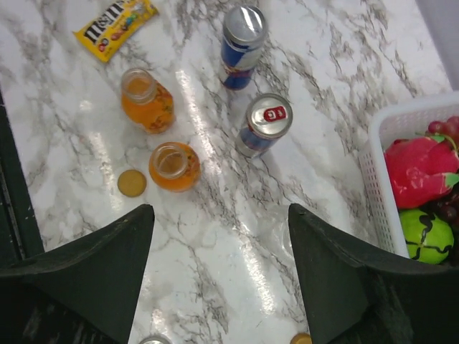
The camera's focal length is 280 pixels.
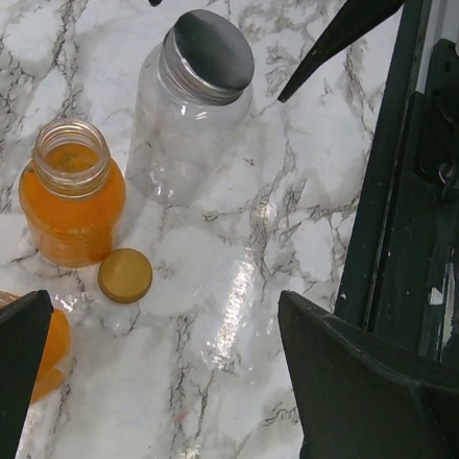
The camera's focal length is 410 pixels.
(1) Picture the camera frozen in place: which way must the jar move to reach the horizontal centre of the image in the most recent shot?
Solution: right
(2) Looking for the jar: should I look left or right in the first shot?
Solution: left
